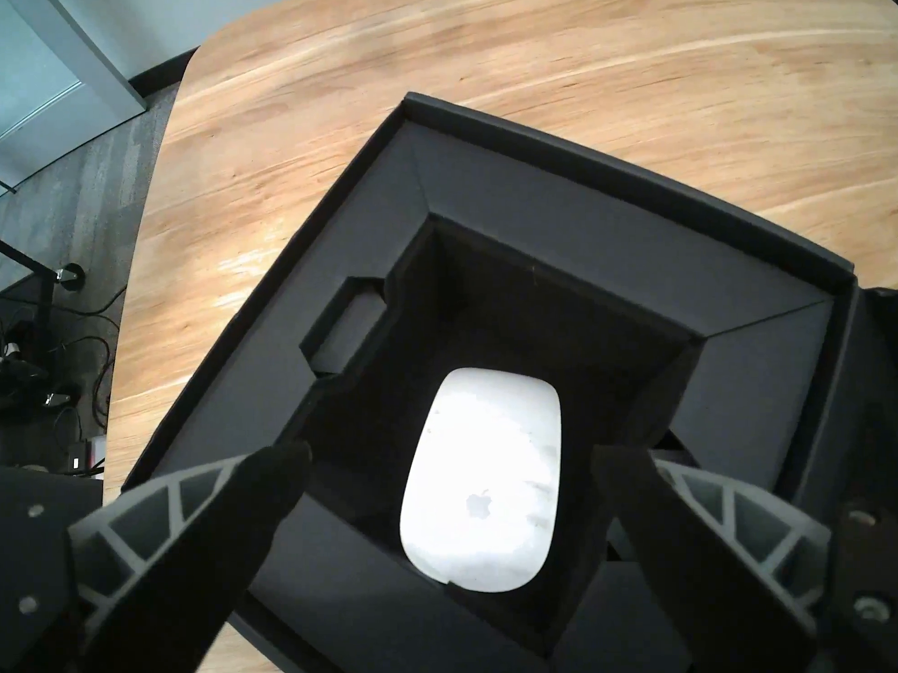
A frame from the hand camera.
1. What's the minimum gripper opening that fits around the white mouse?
About 5.7 cm, judging by the image.
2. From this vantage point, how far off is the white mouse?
The white mouse sits about 16.4 cm away.
